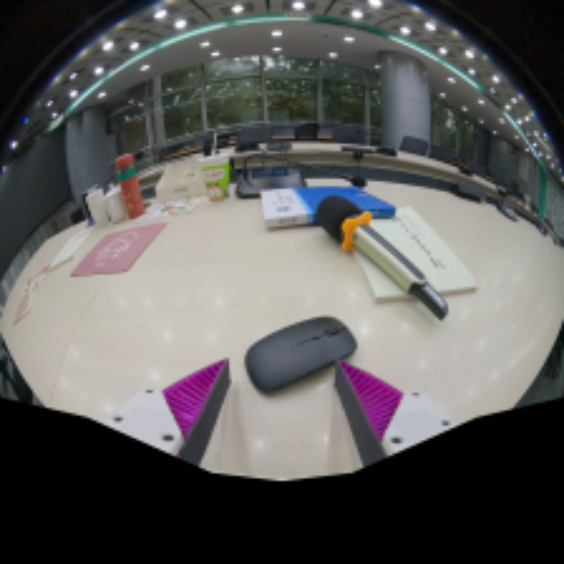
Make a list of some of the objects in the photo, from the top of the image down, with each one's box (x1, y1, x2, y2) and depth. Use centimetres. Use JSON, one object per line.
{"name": "black office chair", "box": [295, 123, 320, 141], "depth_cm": 234.2}
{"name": "black office chair", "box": [332, 123, 365, 146], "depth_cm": 248.4}
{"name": "black office chair", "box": [237, 126, 272, 151], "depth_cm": 224.3}
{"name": "black office chair", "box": [400, 136, 428, 156], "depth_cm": 248.9}
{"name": "black office chair", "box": [428, 146, 458, 164], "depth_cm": 286.2}
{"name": "red bottle", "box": [116, 154, 144, 219], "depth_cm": 48.6}
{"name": "blue and white book", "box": [262, 186, 395, 229], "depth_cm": 44.5}
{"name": "microphone", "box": [317, 196, 448, 320], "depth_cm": 31.3}
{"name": "pale green notebook", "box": [352, 206, 476, 302], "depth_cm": 39.3}
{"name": "pink paper card", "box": [73, 224, 166, 277], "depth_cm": 41.2}
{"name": "black computer mouse", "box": [244, 317, 358, 393], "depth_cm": 19.5}

